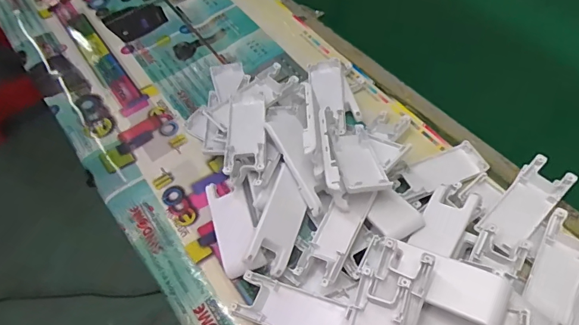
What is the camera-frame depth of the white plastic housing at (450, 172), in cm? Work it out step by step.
Edge pixels: (401, 194), (481, 156)
True span parallel to the image plane: about 9.1 cm
Span in pixels = sqrt((481 - 401)^2 + (194 - 156)^2) = 89 px
Focal length: about 430 px
Depth = focal length * true span / span in pixels = 430 * 9.1 / 89 = 44.0 cm
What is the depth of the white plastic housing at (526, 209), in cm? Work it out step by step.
Edge pixels: (571, 172), (506, 252)
True span parallel to the image plane: about 9.5 cm
Span in pixels = sqrt((571 - 506)^2 + (252 - 172)^2) = 103 px
Depth = focal length * true span / span in pixels = 430 * 9.5 / 103 = 39.7 cm
